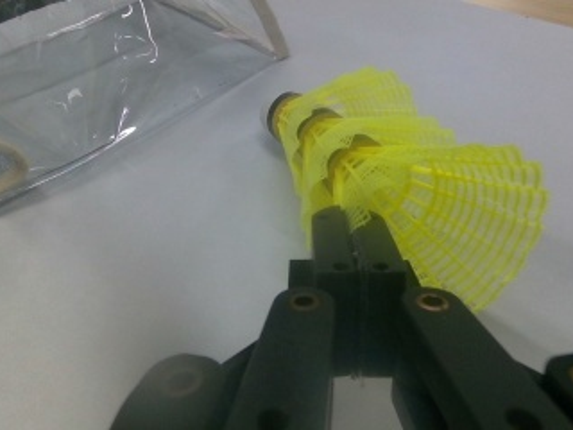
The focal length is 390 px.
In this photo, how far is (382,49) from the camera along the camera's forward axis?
27.0 cm

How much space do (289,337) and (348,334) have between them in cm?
2.2

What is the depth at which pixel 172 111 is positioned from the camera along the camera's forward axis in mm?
252

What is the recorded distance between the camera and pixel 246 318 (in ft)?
0.500

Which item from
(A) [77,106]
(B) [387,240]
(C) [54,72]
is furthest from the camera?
(C) [54,72]

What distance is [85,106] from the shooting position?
27.0 centimetres

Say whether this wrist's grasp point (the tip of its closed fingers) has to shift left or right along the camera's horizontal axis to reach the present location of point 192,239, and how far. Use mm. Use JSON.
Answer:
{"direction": "left", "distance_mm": 58}

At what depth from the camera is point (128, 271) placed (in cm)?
17.6

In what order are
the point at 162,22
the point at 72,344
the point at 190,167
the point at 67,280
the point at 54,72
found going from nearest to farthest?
the point at 72,344, the point at 67,280, the point at 190,167, the point at 54,72, the point at 162,22

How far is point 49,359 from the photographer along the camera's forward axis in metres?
0.154

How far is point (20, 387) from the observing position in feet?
0.486

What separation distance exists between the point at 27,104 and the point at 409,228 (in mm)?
277

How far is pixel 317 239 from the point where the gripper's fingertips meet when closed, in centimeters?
2.4

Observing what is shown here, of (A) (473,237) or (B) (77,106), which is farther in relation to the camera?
(B) (77,106)

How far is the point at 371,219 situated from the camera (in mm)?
100

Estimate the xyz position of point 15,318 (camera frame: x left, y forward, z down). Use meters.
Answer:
(0.113, 0.169, 0.043)

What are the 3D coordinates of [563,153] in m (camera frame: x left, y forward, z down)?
(-0.138, 0.184, -0.031)

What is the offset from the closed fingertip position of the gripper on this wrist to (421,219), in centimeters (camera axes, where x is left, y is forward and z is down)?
(-3.4, 2.9, -0.5)

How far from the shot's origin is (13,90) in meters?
0.297

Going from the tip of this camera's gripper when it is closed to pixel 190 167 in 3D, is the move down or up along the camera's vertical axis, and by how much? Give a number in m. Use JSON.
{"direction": "up", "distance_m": 0.032}

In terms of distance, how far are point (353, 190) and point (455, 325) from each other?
0.057m

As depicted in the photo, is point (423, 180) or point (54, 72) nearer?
point (423, 180)

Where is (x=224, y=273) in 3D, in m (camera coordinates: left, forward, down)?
(0.026, 0.167, 0.025)

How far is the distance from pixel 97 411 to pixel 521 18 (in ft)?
1.130

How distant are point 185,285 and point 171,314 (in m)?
0.013

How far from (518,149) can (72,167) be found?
24.3 cm

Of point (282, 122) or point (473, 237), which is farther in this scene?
point (282, 122)
